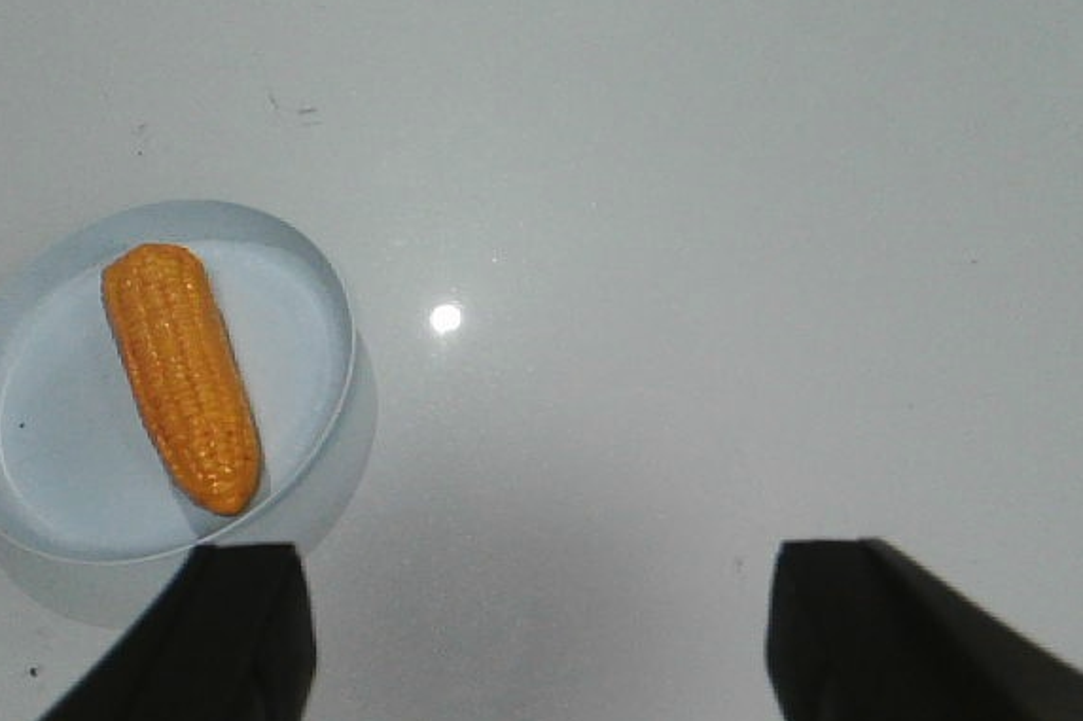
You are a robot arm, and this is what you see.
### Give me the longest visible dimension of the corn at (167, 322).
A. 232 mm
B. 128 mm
B. 128 mm

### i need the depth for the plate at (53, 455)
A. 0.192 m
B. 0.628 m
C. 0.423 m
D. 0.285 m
C. 0.423 m

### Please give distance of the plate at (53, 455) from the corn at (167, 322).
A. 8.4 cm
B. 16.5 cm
A. 8.4 cm

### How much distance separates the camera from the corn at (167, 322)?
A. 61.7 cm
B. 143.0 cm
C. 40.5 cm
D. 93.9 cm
C. 40.5 cm

